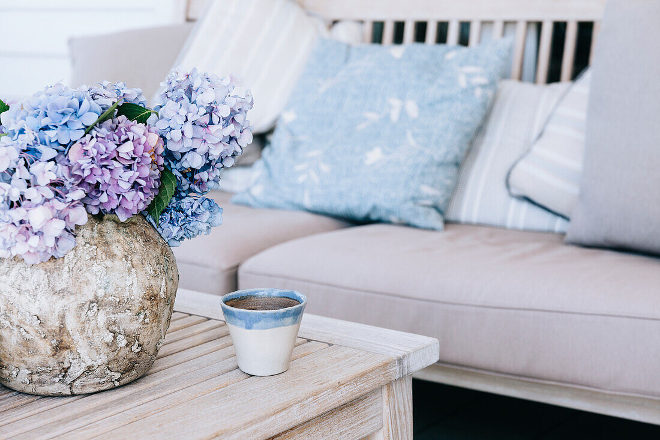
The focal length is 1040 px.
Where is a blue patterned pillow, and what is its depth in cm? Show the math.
Location: (378, 131)
Edges: (236, 202), (507, 57)
Size in pixels = sqrt((507 - 236)**2 + (202 - 57)**2) = 307 px
Real size ~ 61.3 cm
Depth = focal length * real size / size in pixels = 1040 * 61.3 / 307 = 207.7 cm
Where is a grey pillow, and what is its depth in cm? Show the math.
Location: (128, 56)
Edges: (72, 65), (182, 45)
Size in pixels = sqrt((182 - 72)**2 + (65 - 45)**2) = 112 px
Real size ~ 26.4 cm
Depth = focal length * real size / size in pixels = 1040 * 26.4 / 112 = 245.1 cm
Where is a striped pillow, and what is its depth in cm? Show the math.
Location: (501, 156)
Edges: (488, 224), (526, 83)
Size in pixels = sqrt((526 - 488)**2 + (224 - 83)**2) = 146 px
Real size ~ 29.5 cm
Depth = focal length * real size / size in pixels = 1040 * 29.5 / 146 = 210.1 cm
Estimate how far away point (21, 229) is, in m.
1.172
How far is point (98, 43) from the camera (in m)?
2.491
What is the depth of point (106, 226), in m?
1.225
